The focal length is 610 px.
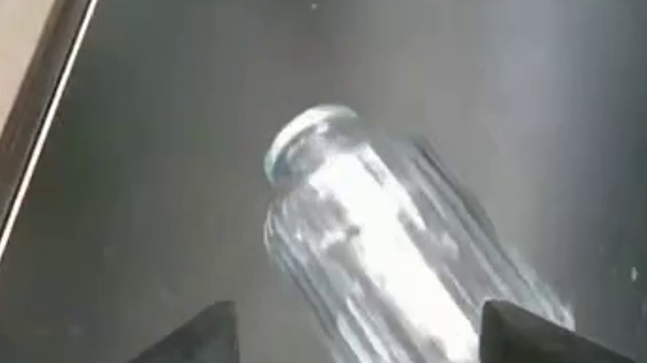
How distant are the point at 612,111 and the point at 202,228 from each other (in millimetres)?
154

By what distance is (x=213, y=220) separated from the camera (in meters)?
0.234

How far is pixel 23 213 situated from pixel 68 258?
34mm

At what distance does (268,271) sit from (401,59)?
9.8 centimetres

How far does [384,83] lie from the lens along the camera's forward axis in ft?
0.789

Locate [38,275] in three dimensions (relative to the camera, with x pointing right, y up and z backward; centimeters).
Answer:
(-11.5, -3.8, -24.3)

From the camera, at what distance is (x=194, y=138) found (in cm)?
25.1

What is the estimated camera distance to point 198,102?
0.258 meters

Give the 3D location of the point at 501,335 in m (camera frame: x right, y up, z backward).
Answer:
(0.028, -0.025, -0.096)

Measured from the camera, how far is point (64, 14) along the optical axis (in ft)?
0.979

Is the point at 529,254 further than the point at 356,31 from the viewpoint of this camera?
No

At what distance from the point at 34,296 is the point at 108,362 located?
0.046m

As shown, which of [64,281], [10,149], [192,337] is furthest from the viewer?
[10,149]

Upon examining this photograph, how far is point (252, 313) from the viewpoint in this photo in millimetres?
215

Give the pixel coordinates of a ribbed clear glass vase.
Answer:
[395,292]

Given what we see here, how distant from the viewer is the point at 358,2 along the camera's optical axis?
10.21 inches

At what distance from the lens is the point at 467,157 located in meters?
0.220
